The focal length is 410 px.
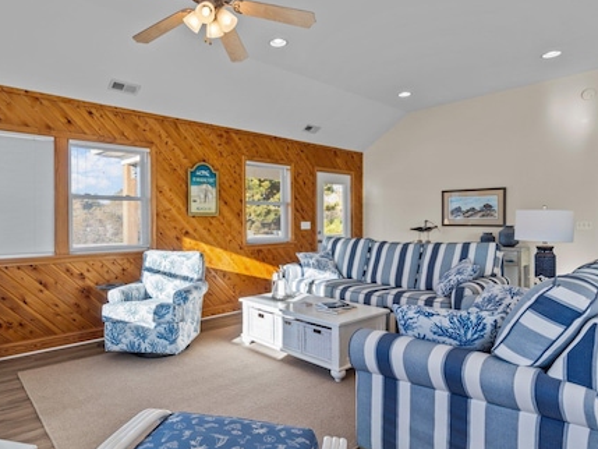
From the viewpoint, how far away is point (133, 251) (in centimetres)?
456

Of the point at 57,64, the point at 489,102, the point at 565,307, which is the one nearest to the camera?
the point at 565,307

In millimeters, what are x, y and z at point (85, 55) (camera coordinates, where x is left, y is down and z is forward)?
(2010, -1589, 3705)

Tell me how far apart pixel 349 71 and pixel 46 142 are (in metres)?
3.56

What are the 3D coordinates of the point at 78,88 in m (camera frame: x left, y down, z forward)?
(2.25, -1.38, 3.99)

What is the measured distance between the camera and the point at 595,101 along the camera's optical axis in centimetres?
556

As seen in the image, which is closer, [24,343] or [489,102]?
[24,343]

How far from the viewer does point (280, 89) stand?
17.5 ft

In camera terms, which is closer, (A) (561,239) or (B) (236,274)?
(A) (561,239)

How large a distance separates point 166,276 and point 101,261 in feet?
2.73

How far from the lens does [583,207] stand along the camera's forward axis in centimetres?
565

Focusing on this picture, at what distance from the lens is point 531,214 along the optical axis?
12.7 ft

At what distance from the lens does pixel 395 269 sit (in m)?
4.71

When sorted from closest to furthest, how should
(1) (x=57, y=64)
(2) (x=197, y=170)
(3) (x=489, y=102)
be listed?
(1) (x=57, y=64), (2) (x=197, y=170), (3) (x=489, y=102)

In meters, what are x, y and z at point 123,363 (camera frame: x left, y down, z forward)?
(1.58, 1.24, 3.48)

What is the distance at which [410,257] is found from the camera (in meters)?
4.69

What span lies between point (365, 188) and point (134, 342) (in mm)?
5335

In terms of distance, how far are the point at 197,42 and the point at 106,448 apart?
12.5 ft

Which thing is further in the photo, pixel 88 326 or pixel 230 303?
pixel 230 303

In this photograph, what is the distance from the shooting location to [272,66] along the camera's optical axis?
16.0 ft

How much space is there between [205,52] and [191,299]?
8.39 ft

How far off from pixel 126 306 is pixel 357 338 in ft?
8.06

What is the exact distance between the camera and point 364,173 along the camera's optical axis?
25.6 feet
